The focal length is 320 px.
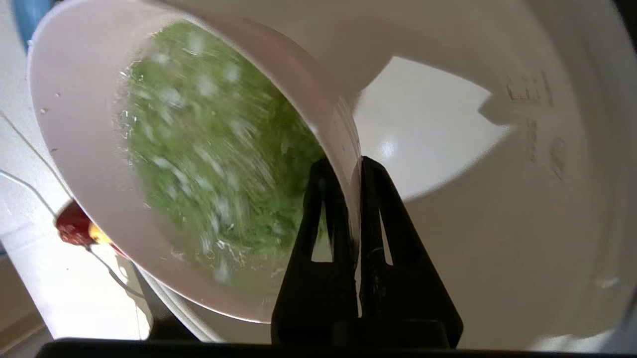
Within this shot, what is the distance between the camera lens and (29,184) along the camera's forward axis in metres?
0.572

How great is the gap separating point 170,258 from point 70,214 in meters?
0.394

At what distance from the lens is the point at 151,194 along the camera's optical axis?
17.9 centimetres

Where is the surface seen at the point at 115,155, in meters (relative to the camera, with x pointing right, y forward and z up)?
(-0.107, 0.169, 0.012)

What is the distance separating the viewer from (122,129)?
0.165 m

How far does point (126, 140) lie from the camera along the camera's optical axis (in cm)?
16.9

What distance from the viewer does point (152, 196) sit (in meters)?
0.180

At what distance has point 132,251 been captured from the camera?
0.177m

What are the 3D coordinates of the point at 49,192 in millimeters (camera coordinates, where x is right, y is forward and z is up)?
(-467, 553, -22)

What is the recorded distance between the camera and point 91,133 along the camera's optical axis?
0.157 m

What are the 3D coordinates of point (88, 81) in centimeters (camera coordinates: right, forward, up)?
(-10.2, 14.2, 4.3)

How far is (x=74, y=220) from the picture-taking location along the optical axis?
18.16 inches

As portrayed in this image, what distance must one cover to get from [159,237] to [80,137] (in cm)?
6.6

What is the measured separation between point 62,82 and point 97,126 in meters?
0.028

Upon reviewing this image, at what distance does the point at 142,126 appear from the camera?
0.535 ft

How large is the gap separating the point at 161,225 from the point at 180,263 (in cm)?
2.4
